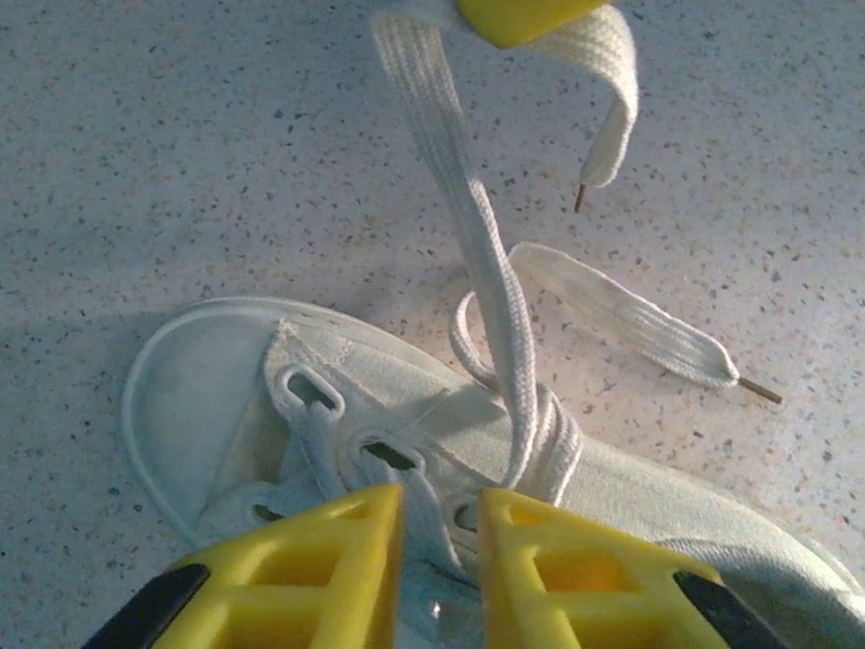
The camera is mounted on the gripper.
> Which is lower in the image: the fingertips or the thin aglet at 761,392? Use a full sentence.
The fingertips are lower in the image.
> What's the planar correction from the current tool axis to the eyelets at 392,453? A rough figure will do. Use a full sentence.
It's 1 centimetre left and 3 centimetres down in the gripper's frame.
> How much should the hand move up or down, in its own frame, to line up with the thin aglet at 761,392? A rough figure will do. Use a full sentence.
The gripper should go 4 centimetres down.
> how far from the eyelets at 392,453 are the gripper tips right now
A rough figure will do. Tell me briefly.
Distance from the fingertips to the eyelets at 392,453: 6 centimetres.
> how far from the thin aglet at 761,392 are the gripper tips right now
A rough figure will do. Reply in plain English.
Distance from the fingertips to the thin aglet at 761,392: 17 centimetres.
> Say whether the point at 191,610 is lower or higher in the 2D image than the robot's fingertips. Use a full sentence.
In the 2D image, the point at 191,610 appears lower than the robot's fingertips.
